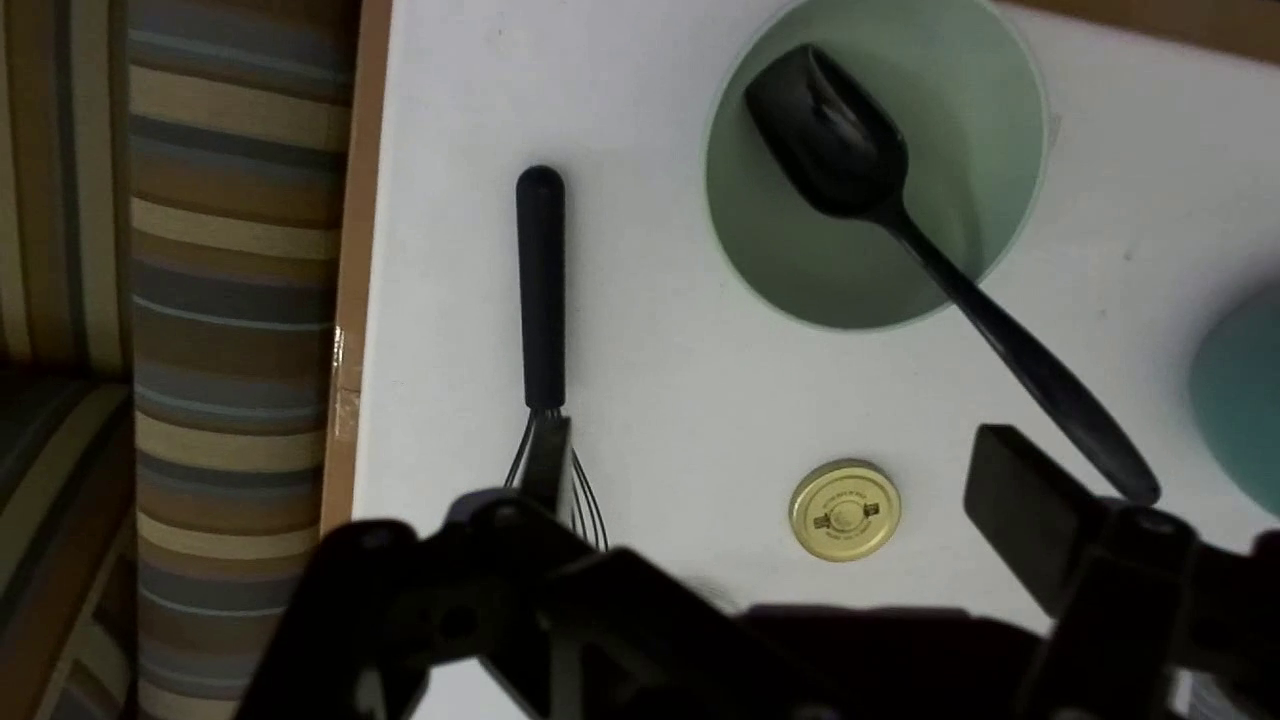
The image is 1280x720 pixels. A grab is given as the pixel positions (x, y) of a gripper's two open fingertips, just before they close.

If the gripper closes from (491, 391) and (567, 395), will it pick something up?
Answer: No

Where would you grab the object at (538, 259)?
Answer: [[500, 285], [585, 286]]

